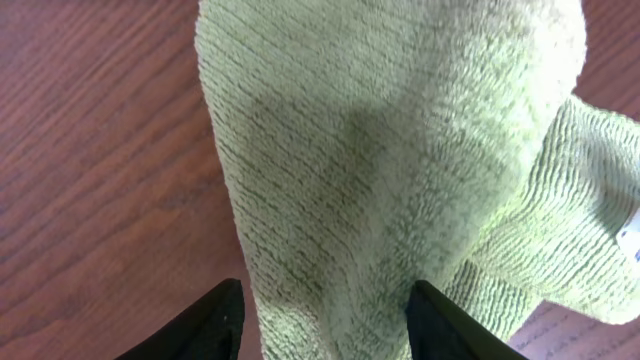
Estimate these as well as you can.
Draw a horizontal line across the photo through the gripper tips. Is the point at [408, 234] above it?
Yes
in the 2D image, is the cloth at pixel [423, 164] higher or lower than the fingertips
Higher
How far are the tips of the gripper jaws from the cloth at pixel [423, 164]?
Approx. 2.0 in
